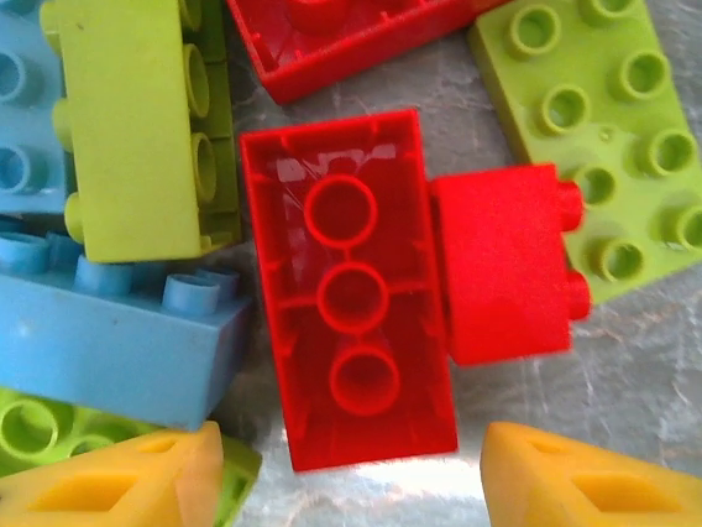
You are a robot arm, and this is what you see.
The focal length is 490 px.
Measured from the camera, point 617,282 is 0.099 m away.
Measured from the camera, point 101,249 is 0.078 m away.
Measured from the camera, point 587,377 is 0.113 m away.
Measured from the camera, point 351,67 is 0.095 m away.
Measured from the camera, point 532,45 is 0.096 m away.
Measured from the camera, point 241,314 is 0.098 m away.
